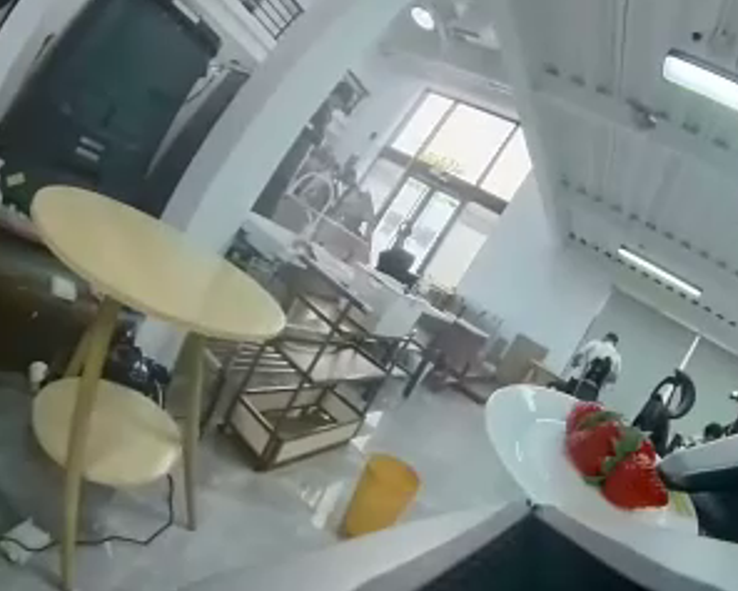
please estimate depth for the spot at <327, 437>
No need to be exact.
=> Around 173 cm.
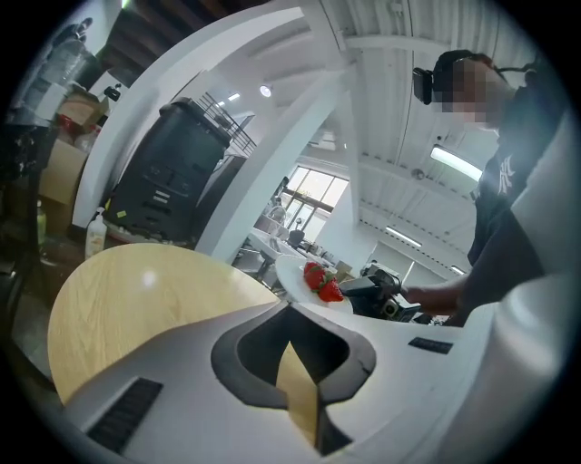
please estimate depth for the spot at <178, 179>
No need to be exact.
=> Around 70 cm.
